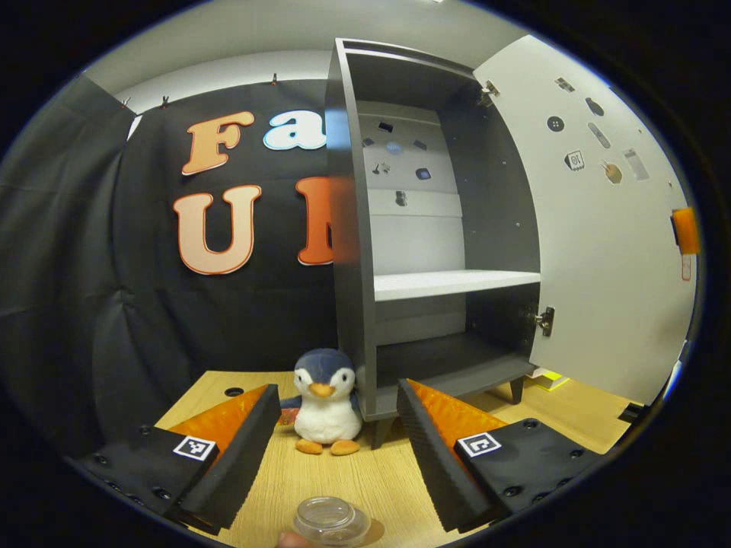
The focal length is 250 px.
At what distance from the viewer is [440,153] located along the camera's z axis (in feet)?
2.08

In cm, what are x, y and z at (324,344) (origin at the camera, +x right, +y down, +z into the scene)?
(-12.2, 24.8, 70.6)

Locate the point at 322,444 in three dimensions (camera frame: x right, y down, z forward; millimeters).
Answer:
(-71, 383, 357)

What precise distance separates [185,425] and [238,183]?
78.3 centimetres

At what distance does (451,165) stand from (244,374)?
979 mm

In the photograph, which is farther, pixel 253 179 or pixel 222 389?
pixel 253 179

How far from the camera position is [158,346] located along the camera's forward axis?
0.57 meters

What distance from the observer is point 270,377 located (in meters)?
0.62

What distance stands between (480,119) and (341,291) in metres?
0.61

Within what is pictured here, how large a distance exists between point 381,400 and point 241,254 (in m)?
0.59

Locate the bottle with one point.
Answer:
(330, 521)

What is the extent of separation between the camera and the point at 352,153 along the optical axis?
0.27m

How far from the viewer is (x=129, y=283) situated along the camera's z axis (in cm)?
51.5

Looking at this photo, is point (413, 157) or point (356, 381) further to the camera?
point (413, 157)

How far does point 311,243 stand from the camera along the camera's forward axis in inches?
26.78

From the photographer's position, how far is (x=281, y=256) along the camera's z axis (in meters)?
0.67

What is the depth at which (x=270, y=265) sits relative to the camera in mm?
667

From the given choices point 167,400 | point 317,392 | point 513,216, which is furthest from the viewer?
point 167,400
